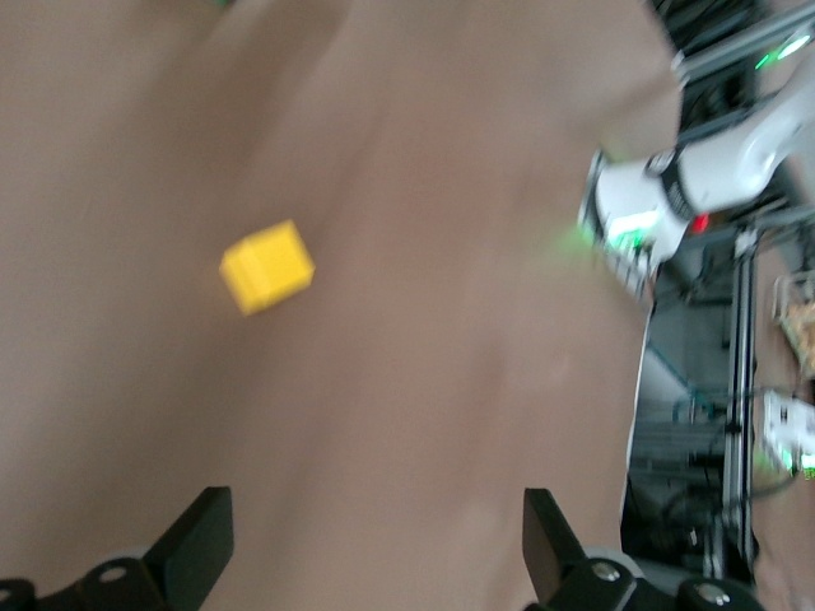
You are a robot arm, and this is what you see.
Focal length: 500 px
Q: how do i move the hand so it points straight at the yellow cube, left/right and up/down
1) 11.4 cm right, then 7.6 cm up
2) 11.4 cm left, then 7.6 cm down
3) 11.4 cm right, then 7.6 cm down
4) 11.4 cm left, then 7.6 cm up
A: 4) 11.4 cm left, then 7.6 cm up
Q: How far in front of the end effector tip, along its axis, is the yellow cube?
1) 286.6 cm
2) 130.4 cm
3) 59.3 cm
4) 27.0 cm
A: 4) 27.0 cm
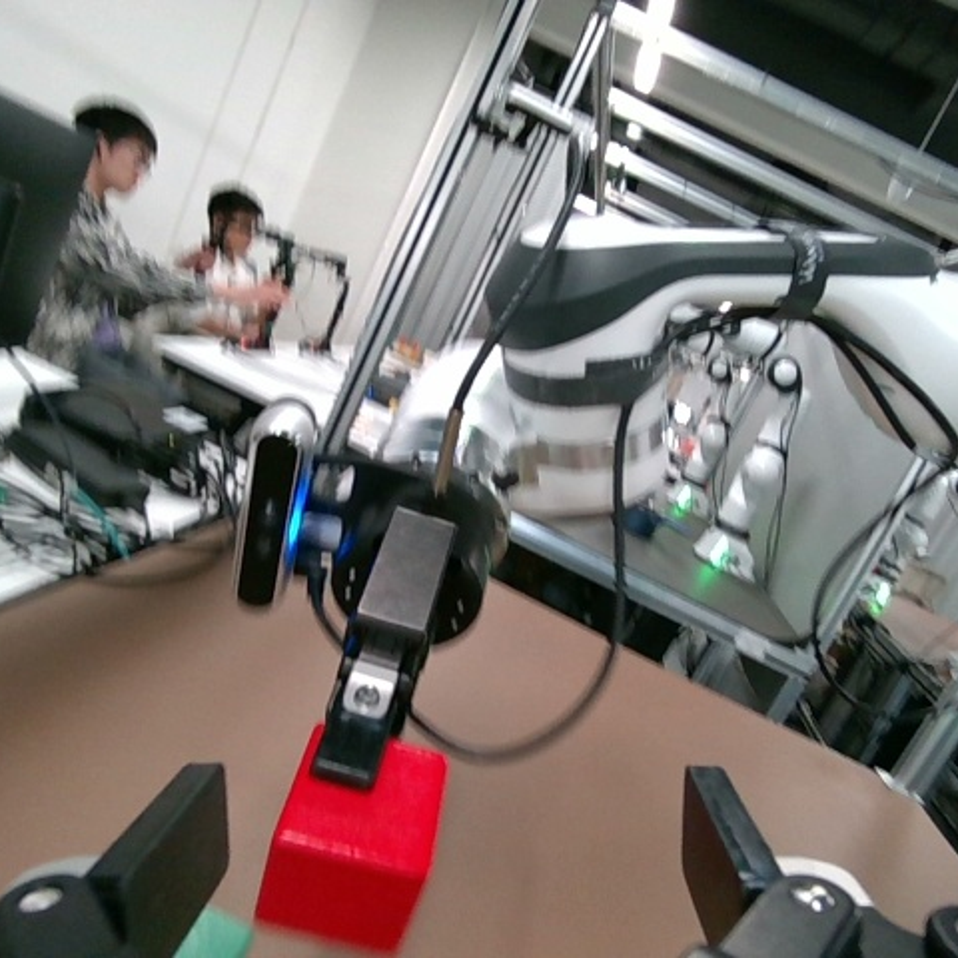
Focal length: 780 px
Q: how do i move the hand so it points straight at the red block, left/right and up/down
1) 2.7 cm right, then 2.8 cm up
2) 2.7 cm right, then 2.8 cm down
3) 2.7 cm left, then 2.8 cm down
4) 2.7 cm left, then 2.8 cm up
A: 3) 2.7 cm left, then 2.8 cm down
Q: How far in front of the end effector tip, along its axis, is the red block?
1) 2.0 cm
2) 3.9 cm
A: 1) 2.0 cm
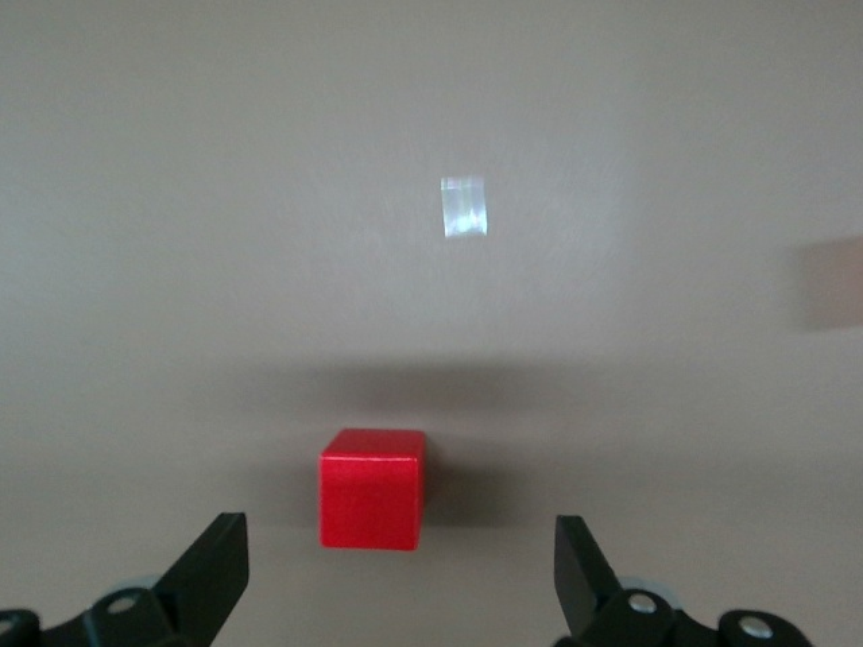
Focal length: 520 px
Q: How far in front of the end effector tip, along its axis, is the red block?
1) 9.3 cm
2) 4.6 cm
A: 1) 9.3 cm
